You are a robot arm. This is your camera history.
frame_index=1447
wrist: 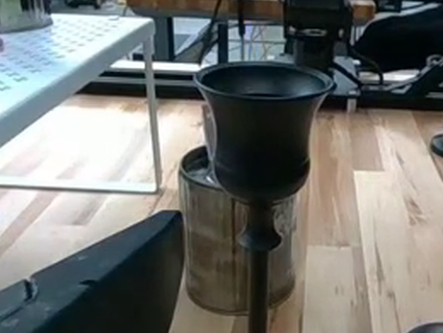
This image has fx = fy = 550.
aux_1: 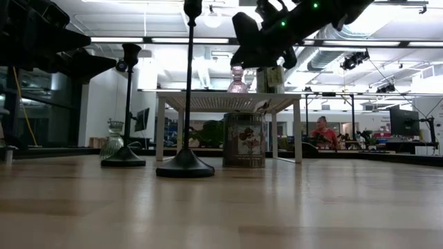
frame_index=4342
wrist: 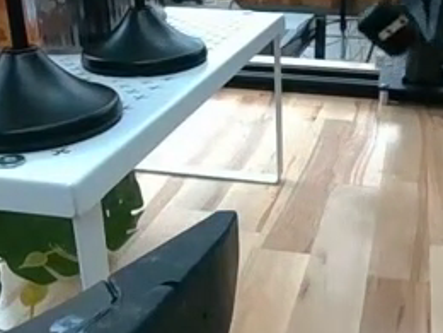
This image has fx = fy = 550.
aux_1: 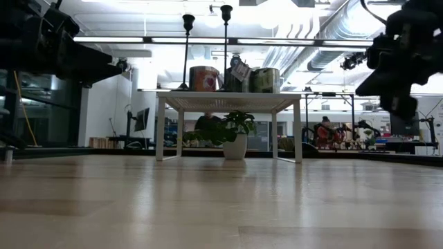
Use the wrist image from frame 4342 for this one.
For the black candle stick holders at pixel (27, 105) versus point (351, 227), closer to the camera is the black candle stick holders at pixel (27, 105).
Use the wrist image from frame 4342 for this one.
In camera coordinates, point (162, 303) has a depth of 7.1 centimeters.
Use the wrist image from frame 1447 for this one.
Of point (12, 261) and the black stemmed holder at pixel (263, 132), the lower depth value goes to the black stemmed holder at pixel (263, 132).
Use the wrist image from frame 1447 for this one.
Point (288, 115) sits 12.3 centimeters from the camera.
